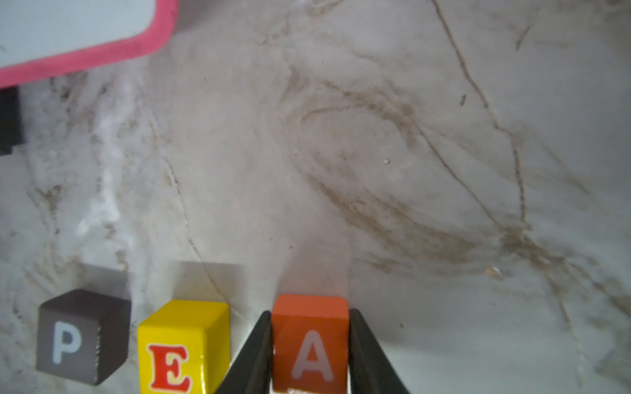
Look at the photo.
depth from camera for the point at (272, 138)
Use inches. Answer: Approximately 3.8 in.
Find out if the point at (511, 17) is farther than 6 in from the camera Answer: No.
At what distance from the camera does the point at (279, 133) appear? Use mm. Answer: Approximately 96 mm.
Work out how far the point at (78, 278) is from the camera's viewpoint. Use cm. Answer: Approximately 10.9 cm.
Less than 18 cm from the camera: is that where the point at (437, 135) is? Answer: Yes.
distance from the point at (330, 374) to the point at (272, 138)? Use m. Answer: Approximately 0.088 m.
